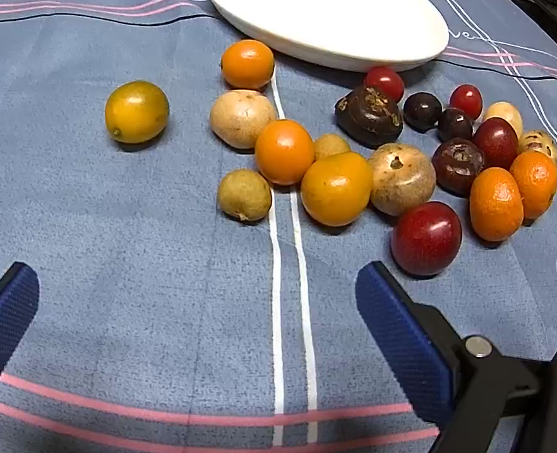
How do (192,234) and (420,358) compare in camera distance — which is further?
(192,234)

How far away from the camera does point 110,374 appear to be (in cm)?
14.4

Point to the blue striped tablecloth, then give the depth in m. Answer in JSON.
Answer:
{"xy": [83, 233], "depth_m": 0.182}

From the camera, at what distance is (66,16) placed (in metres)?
0.29

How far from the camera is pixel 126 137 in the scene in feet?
0.68

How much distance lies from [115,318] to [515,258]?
23.8 centimetres

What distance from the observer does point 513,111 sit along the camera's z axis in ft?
0.90

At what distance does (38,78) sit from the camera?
0.24 meters

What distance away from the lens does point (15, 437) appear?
0.12 m

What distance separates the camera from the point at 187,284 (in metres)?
0.18

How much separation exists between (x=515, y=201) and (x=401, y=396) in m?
0.13

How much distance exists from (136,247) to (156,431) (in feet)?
0.30

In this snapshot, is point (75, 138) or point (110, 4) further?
point (110, 4)

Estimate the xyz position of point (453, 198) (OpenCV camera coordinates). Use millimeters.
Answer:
(120, -14, 246)

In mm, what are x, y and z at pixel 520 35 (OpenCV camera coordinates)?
(372, -244, 437)

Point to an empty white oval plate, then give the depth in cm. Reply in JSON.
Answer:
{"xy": [323, 6], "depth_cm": 36.6}

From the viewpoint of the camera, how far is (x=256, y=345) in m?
0.17

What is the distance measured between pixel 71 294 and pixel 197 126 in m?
0.14

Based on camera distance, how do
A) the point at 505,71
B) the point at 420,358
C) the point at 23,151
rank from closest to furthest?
the point at 420,358 → the point at 23,151 → the point at 505,71
